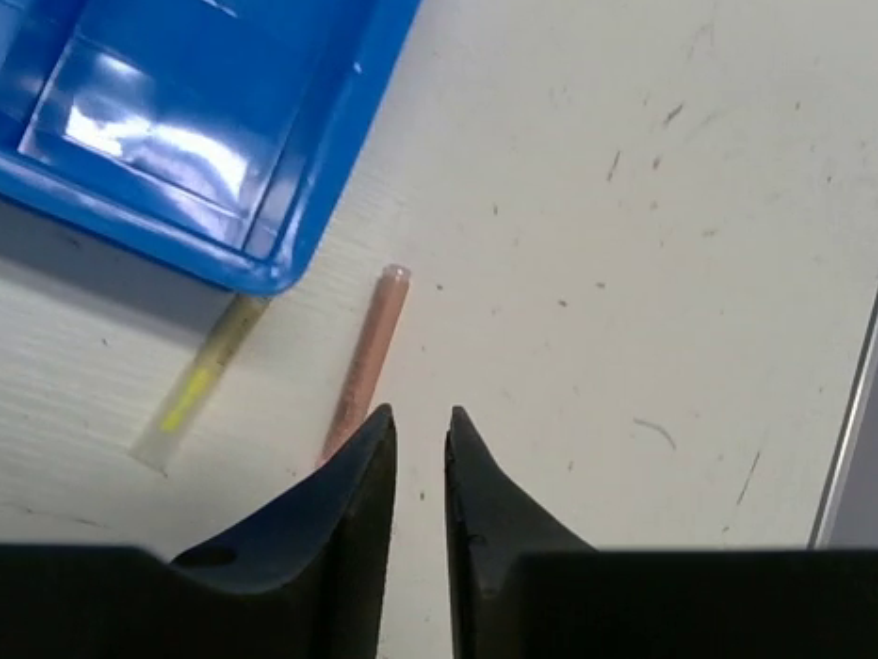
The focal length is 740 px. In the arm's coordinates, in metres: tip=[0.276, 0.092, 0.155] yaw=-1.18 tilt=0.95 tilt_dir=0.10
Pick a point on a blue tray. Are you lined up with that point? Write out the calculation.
Blue tray: pixel (151, 59)
Going straight down, the gripper lands at: (292, 386)
Gap right in the picture ≈ -0.052 m
Gap up in the picture ≈ 0.117 m
Picture right, in the arm's axes = (cos(yaw), sin(yaw)) = (cos(-1.18), sin(-1.18)) = (0.381, -0.925)
Picture up, in the arm's axes = (-sin(yaw), cos(yaw)) = (0.925, 0.381)
Move = gap right × picture right + gap up × picture up = -0.052 × (0.381, -0.925) + 0.117 × (0.925, 0.381) = (0.088, 0.093) m
Target = tip + move = (0.276, 0.092) + (0.088, 0.093) = (0.364, 0.185) m
Distance to move = √(0.088² + 0.093²) = 0.128 m
Lined up (within 0.02 m)? 0.128 ≥ 0.02, so no
